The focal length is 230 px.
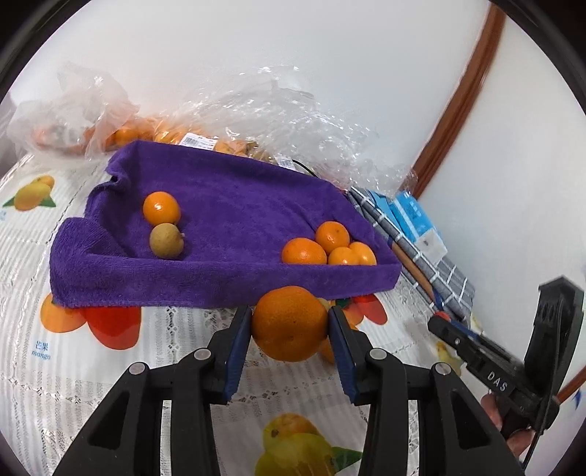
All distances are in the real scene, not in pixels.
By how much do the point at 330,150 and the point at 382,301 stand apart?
0.354 meters

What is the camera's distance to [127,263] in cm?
10.6

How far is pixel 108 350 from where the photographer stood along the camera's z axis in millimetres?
93

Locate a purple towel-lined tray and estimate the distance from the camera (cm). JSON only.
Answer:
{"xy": [220, 282], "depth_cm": 14.1}

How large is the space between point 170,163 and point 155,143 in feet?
0.117

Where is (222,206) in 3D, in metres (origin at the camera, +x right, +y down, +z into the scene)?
(-0.076, -0.054, 0.243)

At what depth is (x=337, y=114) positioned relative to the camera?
0.443m

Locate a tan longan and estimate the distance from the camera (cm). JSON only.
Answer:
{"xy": [167, 241], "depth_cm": 14.6}

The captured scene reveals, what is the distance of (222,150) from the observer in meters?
0.312

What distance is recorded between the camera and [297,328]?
105 millimetres

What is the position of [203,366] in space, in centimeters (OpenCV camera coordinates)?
(-3.1, 4.0, 6.9)

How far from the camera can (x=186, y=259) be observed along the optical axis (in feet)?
0.549

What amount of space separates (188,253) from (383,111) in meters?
0.578

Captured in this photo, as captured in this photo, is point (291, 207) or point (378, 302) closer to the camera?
point (378, 302)

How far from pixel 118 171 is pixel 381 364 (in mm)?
231

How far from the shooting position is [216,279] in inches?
5.45

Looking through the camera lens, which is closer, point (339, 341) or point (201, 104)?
point (339, 341)

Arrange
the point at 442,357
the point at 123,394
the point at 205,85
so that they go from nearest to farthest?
the point at 123,394 → the point at 442,357 → the point at 205,85

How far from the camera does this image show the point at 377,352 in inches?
3.00
